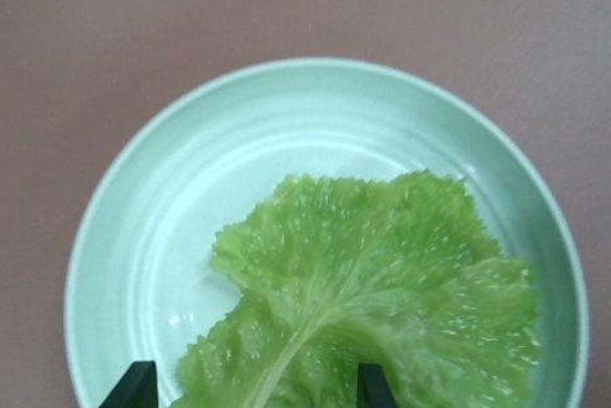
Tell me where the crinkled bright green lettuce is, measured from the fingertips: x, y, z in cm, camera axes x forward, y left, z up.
(3.0, -3.6, 4.1)
